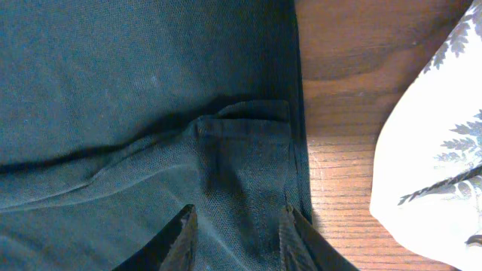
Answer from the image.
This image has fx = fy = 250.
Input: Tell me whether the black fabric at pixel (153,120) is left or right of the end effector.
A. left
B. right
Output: A
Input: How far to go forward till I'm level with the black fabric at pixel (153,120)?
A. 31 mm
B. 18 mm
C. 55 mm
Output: C
